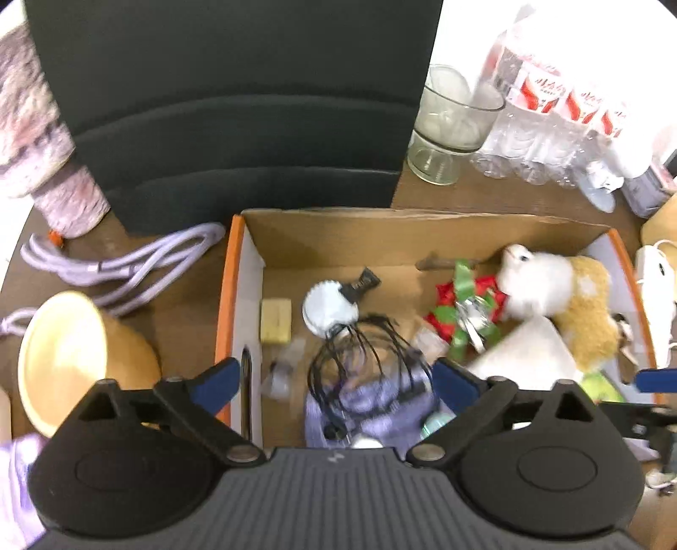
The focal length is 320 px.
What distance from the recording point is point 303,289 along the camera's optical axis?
24.4 centimetres

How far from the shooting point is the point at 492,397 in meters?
0.081

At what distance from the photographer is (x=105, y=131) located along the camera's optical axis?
0.523 feet

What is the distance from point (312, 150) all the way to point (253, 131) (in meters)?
0.043

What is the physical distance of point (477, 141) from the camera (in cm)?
25.0

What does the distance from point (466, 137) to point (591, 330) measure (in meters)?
0.199

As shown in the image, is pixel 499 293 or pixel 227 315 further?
pixel 499 293

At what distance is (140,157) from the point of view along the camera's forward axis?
0.616 ft

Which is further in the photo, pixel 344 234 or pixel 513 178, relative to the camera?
pixel 513 178

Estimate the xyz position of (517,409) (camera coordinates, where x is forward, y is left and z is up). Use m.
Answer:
(0.079, -0.054, -0.038)

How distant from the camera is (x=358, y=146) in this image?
20.4cm

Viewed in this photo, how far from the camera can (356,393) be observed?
0.202 metres

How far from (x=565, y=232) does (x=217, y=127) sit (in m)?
0.287

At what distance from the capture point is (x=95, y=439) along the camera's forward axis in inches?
2.00

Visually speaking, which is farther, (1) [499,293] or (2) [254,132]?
(1) [499,293]

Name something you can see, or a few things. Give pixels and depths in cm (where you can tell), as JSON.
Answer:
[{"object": "small yellow packet", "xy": [276, 320], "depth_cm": 22.3}, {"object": "orange-rimmed cardboard box", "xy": [237, 271], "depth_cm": 17.7}, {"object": "glass cup", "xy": [452, 127]}, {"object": "white round gadget", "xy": [330, 307], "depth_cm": 22.2}, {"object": "yellow cup", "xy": [72, 360], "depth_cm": 18.0}]

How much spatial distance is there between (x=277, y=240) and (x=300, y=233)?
0.018m

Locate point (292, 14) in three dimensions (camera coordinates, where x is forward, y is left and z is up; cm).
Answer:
(11.7, 2.4, 13.9)
